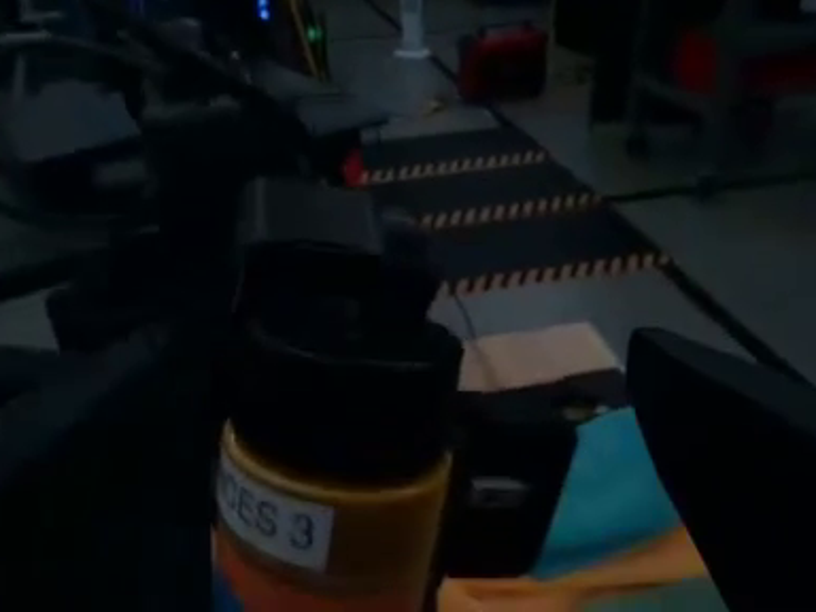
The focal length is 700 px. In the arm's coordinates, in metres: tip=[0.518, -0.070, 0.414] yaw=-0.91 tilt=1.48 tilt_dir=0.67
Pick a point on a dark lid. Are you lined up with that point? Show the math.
Dark lid: pixel (343, 400)
Going straight down, the gripper lands at: (426, 503)
Gap right in the picture ≈ -0.013 m
Gap up in the picture ≈ 0.006 m
Picture right, in the arm's axes = (cos(yaw), sin(yaw)) = (cos(-0.91), sin(-0.91)) = (0.614, -0.790)
Picture up, in the arm's axes = (-sin(yaw), cos(yaw)) = (0.790, 0.614)
Move = gap right × picture right + gap up × picture up = -0.013 × (0.614, -0.790) + 0.006 × (0.790, 0.614) = (-0.003, 0.014) m
Target = tip + move = (0.518, -0.070) + (-0.003, 0.014) = (0.515, -0.056) m
Length of the move = √((-0.003)² + 0.014²) = 0.014 m
Lined up (within 0.02 m)? 0.014 < 0.02, so yes
